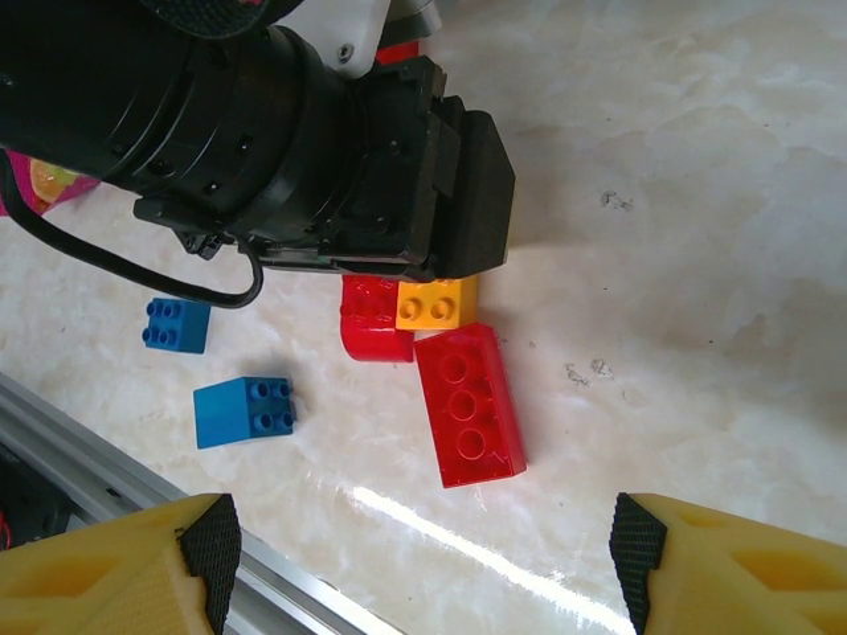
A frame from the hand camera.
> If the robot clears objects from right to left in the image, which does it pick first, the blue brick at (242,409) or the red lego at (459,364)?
The red lego
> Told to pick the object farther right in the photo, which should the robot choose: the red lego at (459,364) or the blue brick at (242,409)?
The red lego
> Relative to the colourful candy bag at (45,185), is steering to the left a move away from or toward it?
Toward
